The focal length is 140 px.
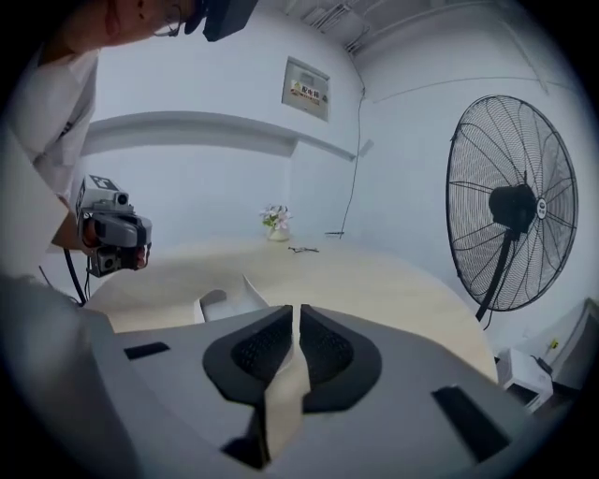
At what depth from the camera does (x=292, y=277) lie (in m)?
0.37

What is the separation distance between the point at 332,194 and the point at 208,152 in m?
1.12

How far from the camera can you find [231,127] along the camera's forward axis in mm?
824

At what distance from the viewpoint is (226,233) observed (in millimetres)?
998

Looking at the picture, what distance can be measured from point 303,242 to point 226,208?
0.65m

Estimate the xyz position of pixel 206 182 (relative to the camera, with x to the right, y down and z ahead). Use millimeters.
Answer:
(-652, -384, 845)

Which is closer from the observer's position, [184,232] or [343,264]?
[343,264]

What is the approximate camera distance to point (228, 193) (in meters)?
0.95

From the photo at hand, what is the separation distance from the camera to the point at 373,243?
4.501 feet

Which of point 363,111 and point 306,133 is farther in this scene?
point 363,111

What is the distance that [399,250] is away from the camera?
1.18m

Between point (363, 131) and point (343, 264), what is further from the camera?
point (363, 131)

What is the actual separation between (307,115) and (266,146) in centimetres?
43.4

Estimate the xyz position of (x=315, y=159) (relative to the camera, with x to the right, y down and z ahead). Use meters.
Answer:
(0.140, -0.694, 1.153)

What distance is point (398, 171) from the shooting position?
1.10 m

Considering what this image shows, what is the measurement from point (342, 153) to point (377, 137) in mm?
432

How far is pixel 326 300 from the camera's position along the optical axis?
0.907 ft
